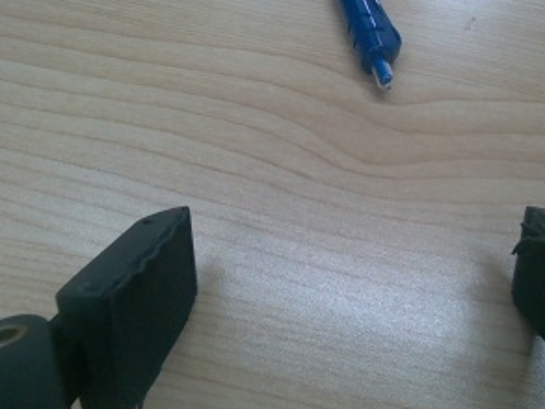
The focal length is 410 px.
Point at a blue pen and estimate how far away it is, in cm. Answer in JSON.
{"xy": [371, 26], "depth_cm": 13.4}
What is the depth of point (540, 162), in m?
0.120
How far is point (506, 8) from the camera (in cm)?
15.3
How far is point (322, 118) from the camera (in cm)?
12.8
